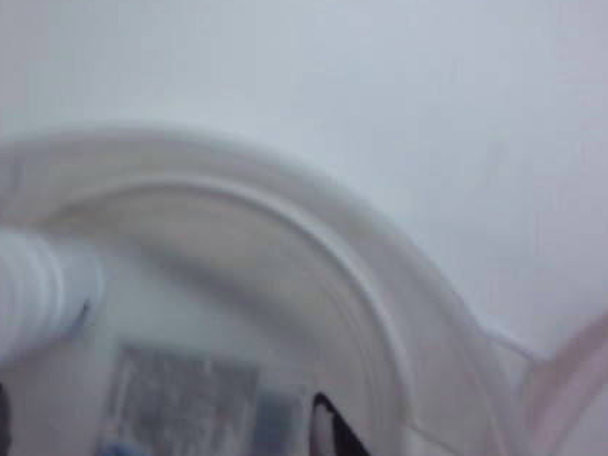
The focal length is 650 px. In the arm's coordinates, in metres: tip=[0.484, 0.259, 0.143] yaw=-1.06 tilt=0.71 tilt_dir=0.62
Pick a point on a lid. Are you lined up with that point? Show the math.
Lid: at (260, 292)
Where the gripper would land, going straight down: (220, 322)
Offset right in the picture ≈ 0.012 m
Offset up in the picture ≈ 0.008 m
Picture right, in the arm's axes = (cos(yaw), sin(yaw)) = (cos(-1.06), sin(-1.06)) = (0.489, -0.872)
Picture up, in the arm's axes = (-sin(yaw), cos(yaw)) = (0.872, 0.489)
Move = offset right × picture right + offset up × picture up = 0.012 × (0.489, -0.872) + 0.008 × (0.872, 0.489) = (0.013, -0.007) m
Target = tip + move = (0.484, 0.259) + (0.013, -0.007) = (0.497, 0.252) m
Length of the move = √(0.013² + (-0.007)²) = 0.015 m
Lined up (within 0.02 m)? 0.015 < 0.02, so yes
